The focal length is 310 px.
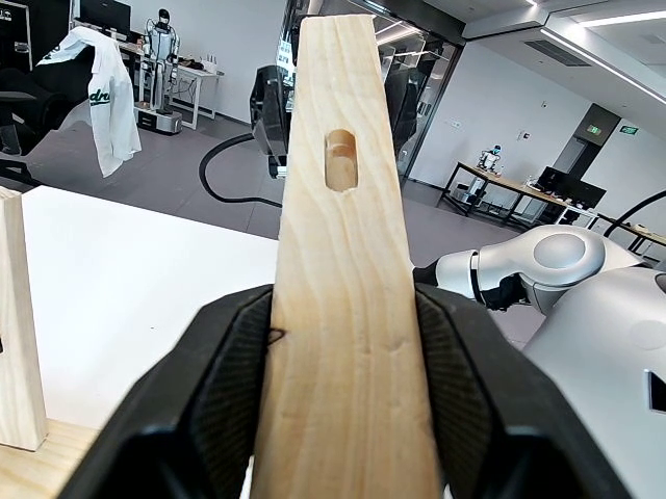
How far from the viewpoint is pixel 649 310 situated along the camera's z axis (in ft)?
0.662

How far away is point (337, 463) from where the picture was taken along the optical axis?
0.066m

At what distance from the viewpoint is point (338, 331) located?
79 mm

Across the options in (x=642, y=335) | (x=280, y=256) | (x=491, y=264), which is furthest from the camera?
(x=491, y=264)

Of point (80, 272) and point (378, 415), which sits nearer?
point (378, 415)

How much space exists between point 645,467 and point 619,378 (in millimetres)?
49

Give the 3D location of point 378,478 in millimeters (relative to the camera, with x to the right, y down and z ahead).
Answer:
(8, 42, 65)

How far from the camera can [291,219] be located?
0.097m

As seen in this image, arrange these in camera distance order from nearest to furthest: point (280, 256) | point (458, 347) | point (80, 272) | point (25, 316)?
point (458, 347) → point (280, 256) → point (25, 316) → point (80, 272)

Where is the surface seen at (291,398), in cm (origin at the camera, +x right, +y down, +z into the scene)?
(-1.1, 2.9, 7.1)

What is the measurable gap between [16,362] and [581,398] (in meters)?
0.411

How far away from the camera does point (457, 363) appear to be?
0.204 feet

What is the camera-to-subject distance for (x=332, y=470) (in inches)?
2.56

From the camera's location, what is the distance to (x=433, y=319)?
0.244 feet

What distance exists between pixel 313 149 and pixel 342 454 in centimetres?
9.3

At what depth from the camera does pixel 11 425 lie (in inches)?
10.20

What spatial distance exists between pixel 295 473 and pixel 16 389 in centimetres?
31.4

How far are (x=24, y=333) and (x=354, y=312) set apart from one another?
297 mm

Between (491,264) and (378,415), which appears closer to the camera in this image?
(378,415)

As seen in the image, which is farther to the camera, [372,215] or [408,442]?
[372,215]

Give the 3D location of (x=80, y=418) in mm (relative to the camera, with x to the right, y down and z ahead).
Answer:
(-264, 148, 319)

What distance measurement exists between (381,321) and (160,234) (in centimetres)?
67.1

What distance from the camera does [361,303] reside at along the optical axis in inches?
3.28
